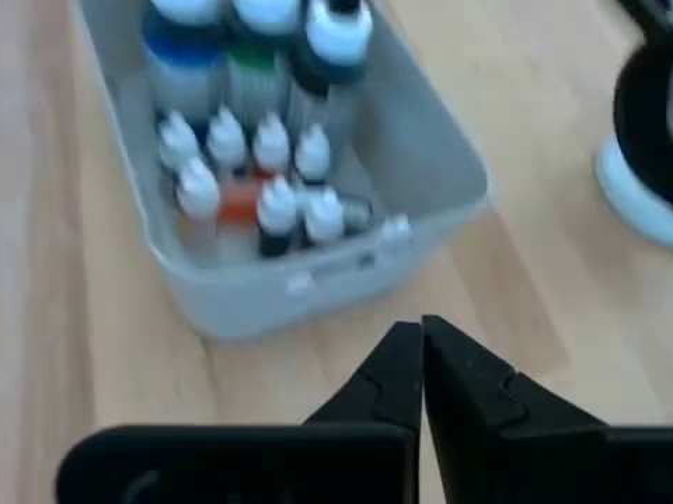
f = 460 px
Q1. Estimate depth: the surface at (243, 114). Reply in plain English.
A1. I'd estimate 255mm.

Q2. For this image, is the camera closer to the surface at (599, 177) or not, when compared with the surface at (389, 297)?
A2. No.

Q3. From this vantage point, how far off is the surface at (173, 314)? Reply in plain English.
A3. Maybe 226mm.

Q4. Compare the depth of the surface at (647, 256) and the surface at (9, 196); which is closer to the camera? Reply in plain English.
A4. The surface at (9, 196) is nearer the lens.

